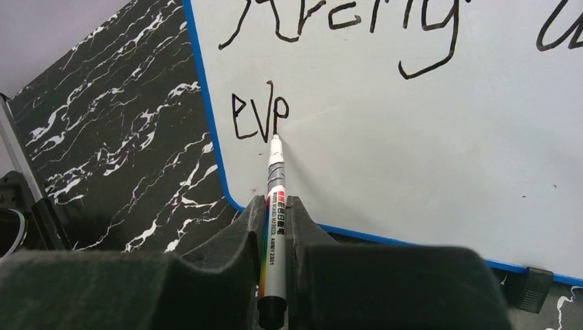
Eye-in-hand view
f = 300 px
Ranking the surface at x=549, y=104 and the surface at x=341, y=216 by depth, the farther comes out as the surface at x=341, y=216.
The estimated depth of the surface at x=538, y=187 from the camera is 166 millimetres.
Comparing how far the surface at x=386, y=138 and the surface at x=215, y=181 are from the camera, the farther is the surface at x=215, y=181.
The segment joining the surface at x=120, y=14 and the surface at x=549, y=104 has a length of 583 millimetres.
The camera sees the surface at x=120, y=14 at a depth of 490 millimetres.
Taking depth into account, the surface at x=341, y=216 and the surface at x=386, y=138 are 77 millimetres apart.
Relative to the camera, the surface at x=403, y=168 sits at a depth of 191 millimetres.
